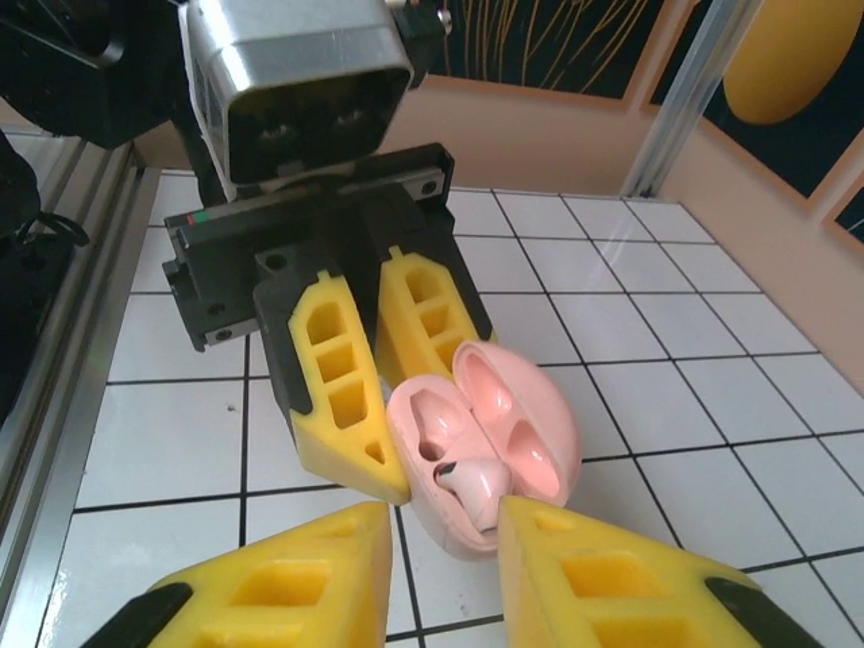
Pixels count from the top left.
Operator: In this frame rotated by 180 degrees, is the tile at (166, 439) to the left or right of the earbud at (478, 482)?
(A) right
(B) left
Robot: (A) right
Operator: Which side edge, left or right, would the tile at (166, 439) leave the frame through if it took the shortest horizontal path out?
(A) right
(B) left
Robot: (B) left
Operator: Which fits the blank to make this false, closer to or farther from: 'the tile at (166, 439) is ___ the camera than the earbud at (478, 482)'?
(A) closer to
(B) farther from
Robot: (A) closer to
